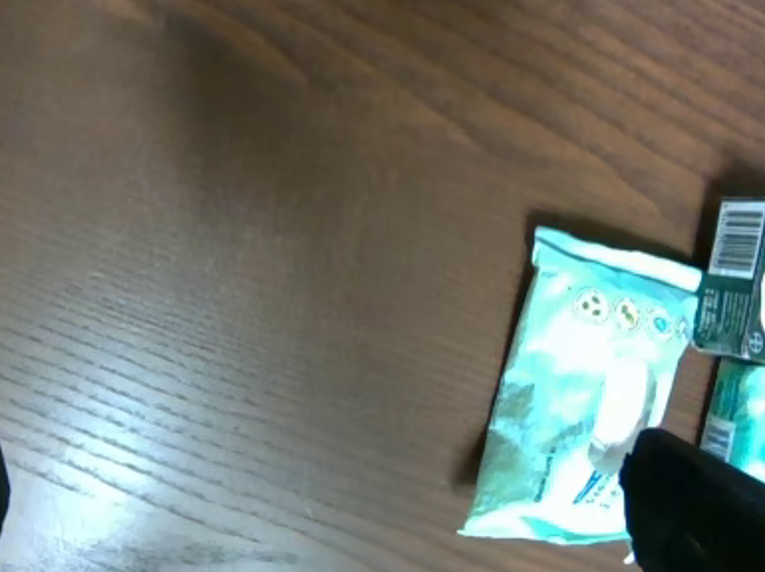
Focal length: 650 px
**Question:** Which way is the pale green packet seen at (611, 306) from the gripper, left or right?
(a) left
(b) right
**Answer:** b

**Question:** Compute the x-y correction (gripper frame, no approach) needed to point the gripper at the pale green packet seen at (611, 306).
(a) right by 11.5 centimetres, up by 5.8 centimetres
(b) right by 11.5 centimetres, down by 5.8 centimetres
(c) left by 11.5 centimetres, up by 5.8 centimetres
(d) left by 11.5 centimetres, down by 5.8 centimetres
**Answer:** b

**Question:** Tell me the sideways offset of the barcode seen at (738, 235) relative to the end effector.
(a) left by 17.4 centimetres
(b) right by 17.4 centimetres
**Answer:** b

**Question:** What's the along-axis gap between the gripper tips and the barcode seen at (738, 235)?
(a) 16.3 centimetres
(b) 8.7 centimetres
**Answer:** a

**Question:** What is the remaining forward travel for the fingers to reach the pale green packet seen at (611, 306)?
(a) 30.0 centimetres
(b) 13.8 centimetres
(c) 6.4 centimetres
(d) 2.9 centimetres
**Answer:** b

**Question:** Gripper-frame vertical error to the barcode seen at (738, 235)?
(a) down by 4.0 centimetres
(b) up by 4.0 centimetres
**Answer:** a

